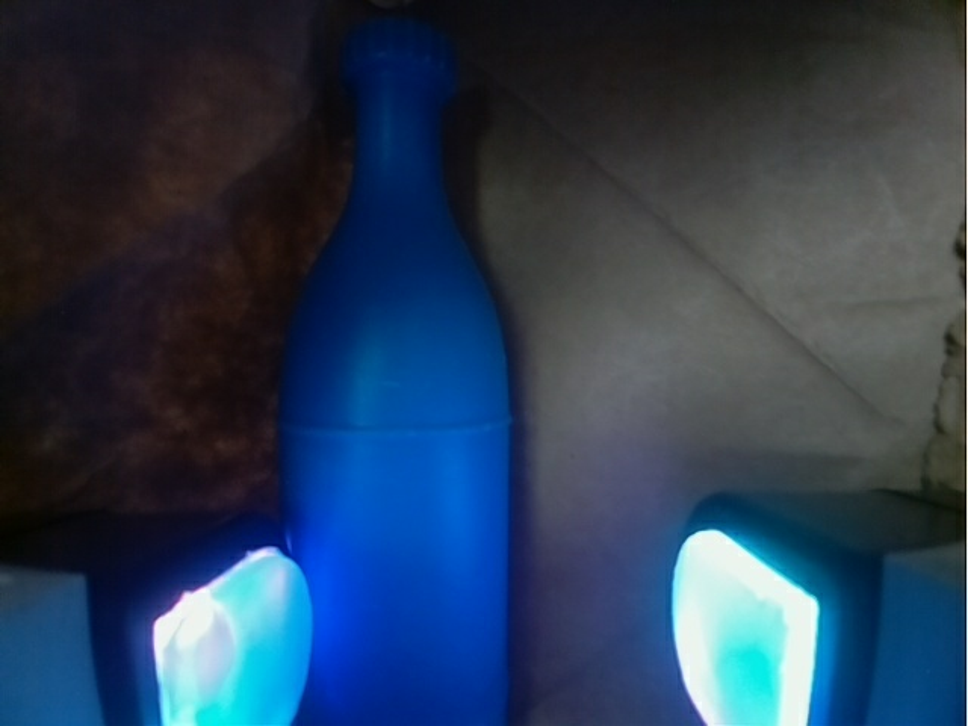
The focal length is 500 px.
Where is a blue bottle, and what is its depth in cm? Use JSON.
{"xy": [395, 422], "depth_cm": 6.7}
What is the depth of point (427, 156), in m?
0.075
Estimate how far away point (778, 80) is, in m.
0.064
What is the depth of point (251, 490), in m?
0.080
